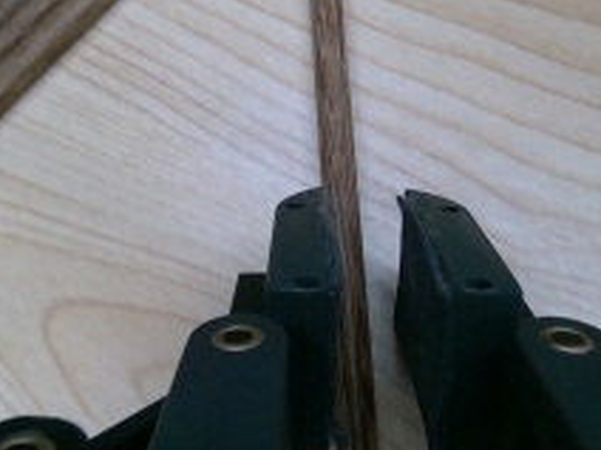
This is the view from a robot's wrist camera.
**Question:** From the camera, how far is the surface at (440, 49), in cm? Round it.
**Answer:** 14 cm.

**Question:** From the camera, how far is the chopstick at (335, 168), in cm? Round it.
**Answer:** 12 cm.

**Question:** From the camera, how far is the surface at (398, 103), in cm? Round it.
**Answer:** 13 cm.

